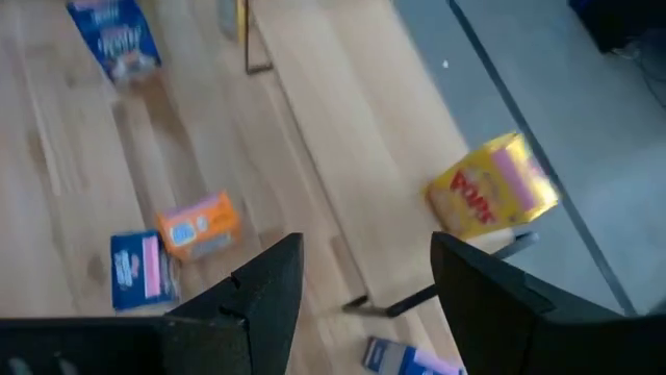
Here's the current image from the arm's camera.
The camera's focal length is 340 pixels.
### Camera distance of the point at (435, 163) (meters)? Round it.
0.41

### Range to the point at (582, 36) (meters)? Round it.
2.26

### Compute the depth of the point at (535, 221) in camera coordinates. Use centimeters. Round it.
167

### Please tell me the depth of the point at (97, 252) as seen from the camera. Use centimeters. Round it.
42

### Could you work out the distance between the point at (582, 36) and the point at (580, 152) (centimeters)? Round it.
94

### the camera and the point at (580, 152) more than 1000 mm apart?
Yes.

